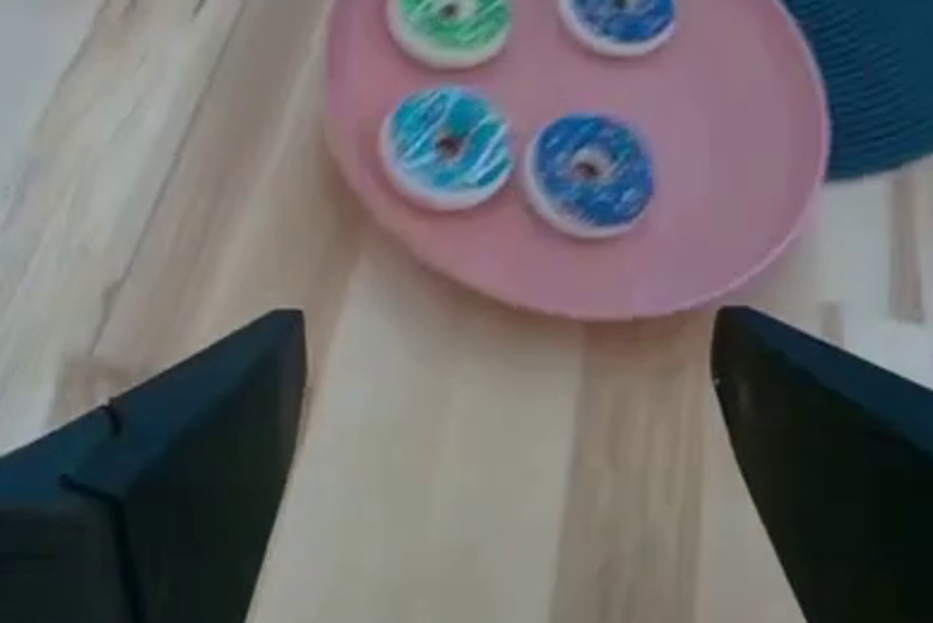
Is the robot's tool lined up with the small blue sprinkled donut at <587, 155>, allowing 1 in of error? Return a boolean.
False
How far away along the pointing direction is the small blue sprinkled donut at <587, 155> from the gripper fingertips? (Unit: inches)
7.4 in.
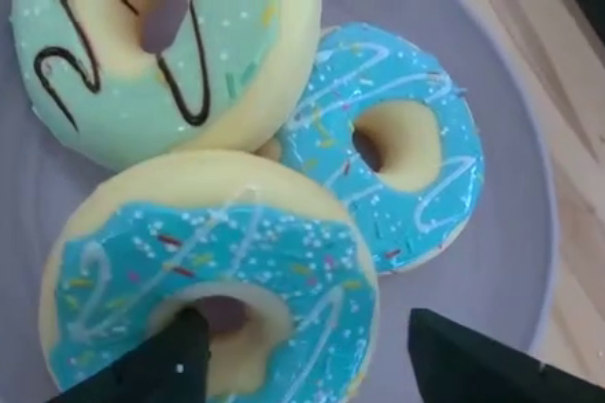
How far away along the pointing direction is the blue donut at <373, 70> from the gripper fingertips? (Unit: inches)
2.0 in.
